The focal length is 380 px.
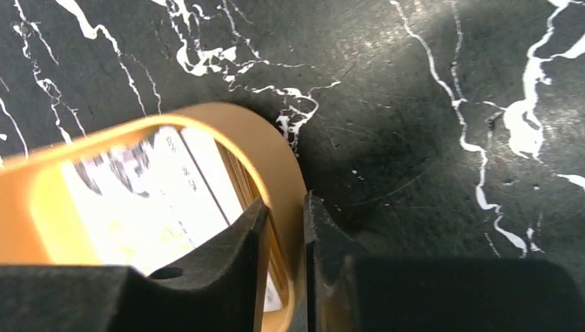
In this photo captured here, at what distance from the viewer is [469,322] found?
1.18 inches

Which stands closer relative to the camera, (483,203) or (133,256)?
(483,203)

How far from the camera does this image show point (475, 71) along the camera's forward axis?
0.129m

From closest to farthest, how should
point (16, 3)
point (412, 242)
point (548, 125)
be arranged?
point (548, 125), point (412, 242), point (16, 3)

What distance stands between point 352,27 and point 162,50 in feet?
0.297

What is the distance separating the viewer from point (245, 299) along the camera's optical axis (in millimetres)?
84

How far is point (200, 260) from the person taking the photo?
83mm

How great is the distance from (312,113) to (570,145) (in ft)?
0.308

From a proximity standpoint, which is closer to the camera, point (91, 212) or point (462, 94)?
point (462, 94)

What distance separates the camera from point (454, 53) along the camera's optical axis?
13.0cm

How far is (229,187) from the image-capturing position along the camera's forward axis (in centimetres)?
16.5

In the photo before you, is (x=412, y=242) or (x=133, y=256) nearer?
(x=412, y=242)

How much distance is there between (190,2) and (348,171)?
10.0cm

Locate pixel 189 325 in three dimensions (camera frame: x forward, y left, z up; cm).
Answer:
(5.2, 1.4, -2.2)

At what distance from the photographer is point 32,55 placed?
0.210 m

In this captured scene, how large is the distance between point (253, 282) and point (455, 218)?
9.0cm

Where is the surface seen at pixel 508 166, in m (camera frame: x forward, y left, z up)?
(0.135, -0.079, 0.000)

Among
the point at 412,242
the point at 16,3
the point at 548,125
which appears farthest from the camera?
the point at 16,3

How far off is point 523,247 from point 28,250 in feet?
0.839

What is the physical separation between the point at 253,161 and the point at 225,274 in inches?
2.77

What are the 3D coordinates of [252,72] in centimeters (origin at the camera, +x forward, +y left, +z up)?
(16.2, 1.7, 4.0)

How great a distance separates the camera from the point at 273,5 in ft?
0.491

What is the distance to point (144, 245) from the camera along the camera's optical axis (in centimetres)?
20.5
